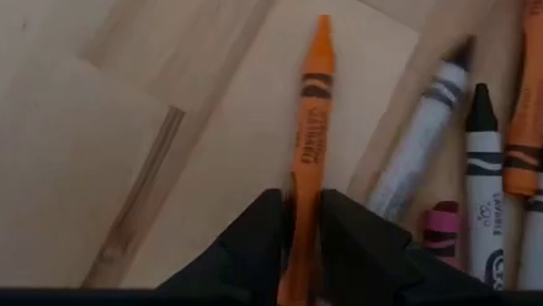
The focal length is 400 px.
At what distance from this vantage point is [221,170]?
11.0cm

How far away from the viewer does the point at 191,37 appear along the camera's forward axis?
0.11 meters

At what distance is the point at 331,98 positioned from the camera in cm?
11.3

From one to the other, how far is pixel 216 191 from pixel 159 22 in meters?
0.05

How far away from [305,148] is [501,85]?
6.2 centimetres

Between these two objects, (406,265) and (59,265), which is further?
(59,265)

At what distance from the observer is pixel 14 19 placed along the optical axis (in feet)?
0.35

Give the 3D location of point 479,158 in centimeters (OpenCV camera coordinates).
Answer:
(5.7, 0.1, 10.9)

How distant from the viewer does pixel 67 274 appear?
4.22 inches

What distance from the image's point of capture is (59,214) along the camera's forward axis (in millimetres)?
107

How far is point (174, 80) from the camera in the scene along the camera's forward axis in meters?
0.11

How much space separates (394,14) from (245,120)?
2.09 inches

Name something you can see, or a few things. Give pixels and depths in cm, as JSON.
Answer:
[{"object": "orange crayon", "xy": [310, 100], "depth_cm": 10.6}]

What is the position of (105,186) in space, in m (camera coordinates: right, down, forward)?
(-0.045, 0.009, 0.108)

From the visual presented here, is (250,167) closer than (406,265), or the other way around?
(406,265)

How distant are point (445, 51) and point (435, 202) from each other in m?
0.04

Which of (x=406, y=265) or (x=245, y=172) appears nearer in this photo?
(x=406, y=265)

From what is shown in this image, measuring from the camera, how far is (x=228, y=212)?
110 mm
